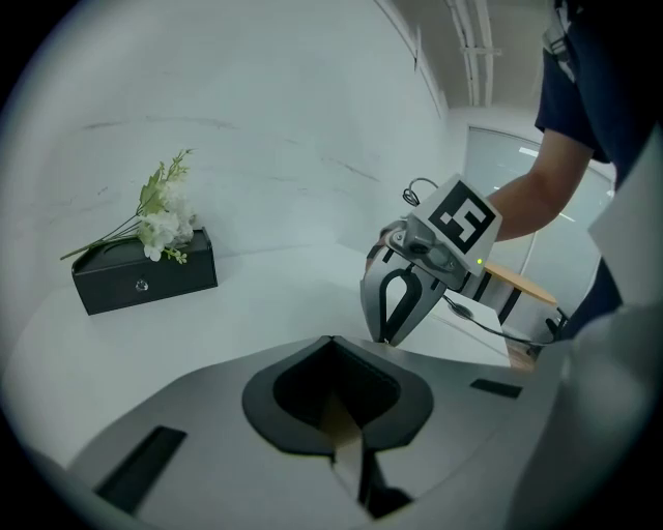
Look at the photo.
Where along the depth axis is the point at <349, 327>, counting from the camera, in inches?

About 8.8 in.

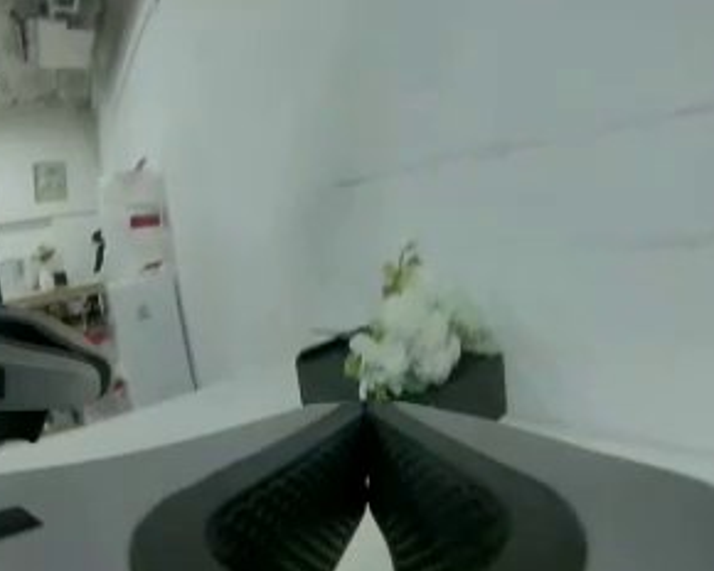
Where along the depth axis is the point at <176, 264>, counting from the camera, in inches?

About 62.4 in.

